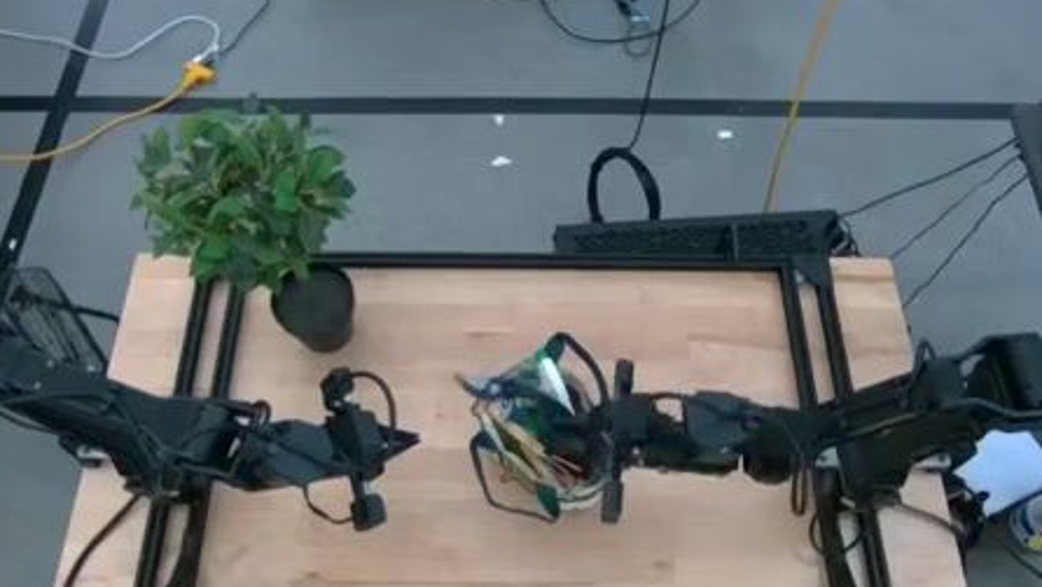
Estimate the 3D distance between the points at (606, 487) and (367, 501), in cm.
25.6
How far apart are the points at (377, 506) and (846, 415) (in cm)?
49.5
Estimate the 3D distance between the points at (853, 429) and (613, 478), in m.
0.242
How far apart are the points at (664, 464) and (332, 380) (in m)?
0.378
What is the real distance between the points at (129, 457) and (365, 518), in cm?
30.8
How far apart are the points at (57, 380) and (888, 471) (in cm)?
89.8
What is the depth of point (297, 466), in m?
0.706
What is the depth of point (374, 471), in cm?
83.0
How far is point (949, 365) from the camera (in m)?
0.687
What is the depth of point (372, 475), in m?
0.828
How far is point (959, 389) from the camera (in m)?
0.677
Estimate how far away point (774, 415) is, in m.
0.796
